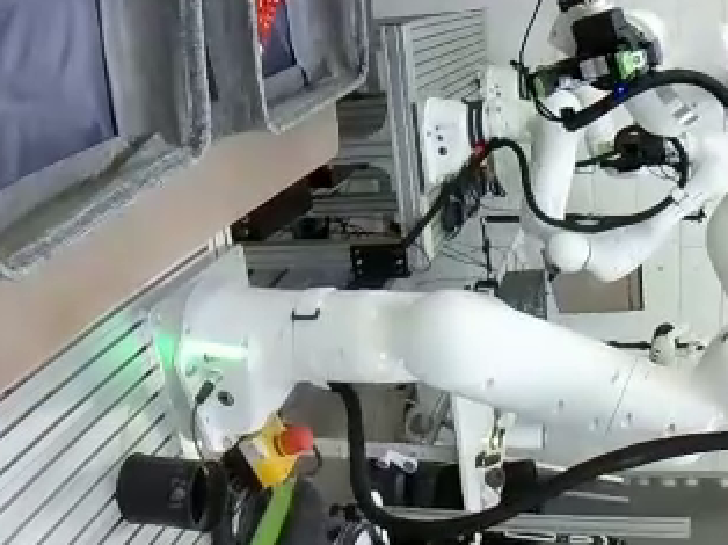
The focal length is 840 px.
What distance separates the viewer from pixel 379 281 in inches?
85.95

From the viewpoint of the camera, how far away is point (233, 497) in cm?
109.2

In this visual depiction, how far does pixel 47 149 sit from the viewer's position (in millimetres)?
582

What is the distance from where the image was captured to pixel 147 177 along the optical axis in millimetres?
602

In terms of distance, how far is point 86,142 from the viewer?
0.625 meters

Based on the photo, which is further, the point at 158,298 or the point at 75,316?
the point at 158,298

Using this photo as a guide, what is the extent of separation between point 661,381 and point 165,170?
554 millimetres

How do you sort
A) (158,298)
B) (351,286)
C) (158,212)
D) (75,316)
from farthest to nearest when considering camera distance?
(351,286), (158,298), (158,212), (75,316)

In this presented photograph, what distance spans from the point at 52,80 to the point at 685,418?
0.691m

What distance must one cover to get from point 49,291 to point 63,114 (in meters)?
0.129

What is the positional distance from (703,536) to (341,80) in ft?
11.701

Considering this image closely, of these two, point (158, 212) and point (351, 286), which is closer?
point (158, 212)

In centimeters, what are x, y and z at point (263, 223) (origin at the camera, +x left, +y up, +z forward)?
(29.1, 13.8, 240.5)

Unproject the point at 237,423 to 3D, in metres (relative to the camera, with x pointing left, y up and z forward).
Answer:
(0.163, -0.188, 1.049)

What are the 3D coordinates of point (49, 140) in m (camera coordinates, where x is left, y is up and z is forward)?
(0.232, 0.095, 0.585)

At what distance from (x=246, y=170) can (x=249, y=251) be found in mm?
1455

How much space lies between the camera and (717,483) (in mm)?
4040

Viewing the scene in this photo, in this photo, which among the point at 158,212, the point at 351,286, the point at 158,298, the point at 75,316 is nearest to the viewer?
the point at 75,316

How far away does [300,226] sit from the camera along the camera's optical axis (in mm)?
2715

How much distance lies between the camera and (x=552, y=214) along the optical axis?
6.545ft

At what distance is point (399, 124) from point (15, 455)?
57.80 inches

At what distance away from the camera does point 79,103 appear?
61.3 cm
